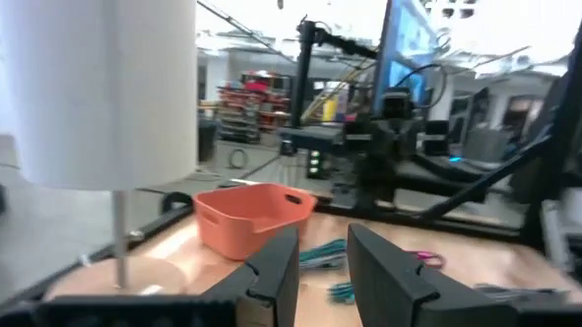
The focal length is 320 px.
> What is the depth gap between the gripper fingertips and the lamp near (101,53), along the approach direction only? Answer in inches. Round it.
6
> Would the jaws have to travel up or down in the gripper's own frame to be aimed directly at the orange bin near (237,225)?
down
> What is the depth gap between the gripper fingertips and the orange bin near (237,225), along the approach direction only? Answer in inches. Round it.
10
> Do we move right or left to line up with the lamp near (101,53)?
left
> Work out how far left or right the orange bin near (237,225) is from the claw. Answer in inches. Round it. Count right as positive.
-3
